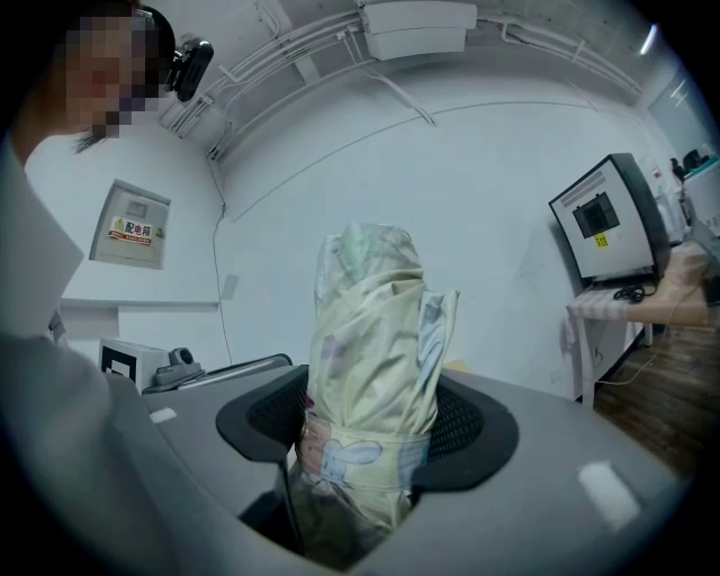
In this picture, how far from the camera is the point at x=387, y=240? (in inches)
Around 3.4 inches.

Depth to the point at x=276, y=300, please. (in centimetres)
Depth: 98.7 centimetres.

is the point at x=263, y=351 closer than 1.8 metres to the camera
yes

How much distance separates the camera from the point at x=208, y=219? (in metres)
That's 1.043 metres.

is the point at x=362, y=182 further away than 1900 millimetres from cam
no

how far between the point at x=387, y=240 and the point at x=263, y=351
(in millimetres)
Around 1212 millimetres, point to point.

